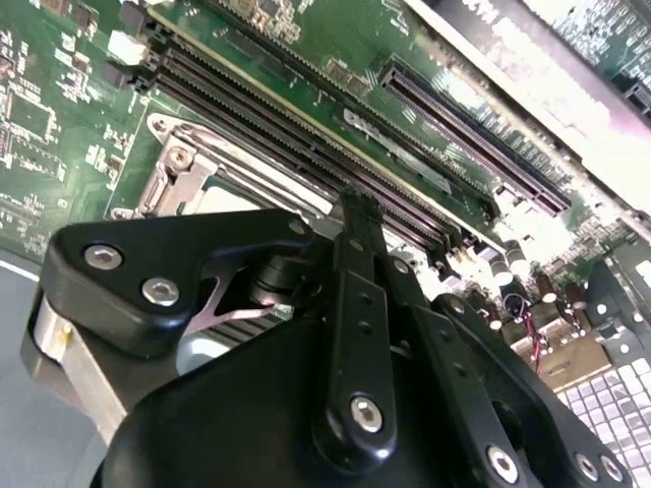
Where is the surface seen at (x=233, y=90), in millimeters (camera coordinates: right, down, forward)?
(-32, -53, 142)

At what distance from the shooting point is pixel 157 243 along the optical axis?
8.2cm

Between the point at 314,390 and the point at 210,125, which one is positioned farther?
the point at 210,125

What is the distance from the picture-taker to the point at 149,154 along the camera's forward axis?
16.6 centimetres

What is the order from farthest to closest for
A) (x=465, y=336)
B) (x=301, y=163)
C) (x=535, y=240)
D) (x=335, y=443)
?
(x=535, y=240) > (x=301, y=163) > (x=465, y=336) > (x=335, y=443)

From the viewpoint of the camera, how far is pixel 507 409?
92 millimetres

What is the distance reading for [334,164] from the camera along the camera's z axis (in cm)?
15.7

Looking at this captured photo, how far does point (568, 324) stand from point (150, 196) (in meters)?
0.199

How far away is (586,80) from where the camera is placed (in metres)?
0.070

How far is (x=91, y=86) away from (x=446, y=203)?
0.137 meters

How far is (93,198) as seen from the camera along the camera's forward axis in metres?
0.184

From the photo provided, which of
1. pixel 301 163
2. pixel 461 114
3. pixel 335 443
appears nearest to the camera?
pixel 335 443

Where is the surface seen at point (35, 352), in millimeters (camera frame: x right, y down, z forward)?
(-57, 22, 79)

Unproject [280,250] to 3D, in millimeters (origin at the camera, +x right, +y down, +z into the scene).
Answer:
(-11, 2, 105)

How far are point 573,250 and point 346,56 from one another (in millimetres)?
131

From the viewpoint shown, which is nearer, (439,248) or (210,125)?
(210,125)

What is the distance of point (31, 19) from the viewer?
0.446ft

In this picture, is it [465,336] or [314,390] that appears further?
[465,336]

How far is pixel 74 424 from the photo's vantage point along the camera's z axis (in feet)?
0.598

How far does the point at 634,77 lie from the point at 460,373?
0.383 ft

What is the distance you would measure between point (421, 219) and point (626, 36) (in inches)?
3.48

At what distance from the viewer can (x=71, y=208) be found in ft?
0.618

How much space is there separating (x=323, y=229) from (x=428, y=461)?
76 millimetres
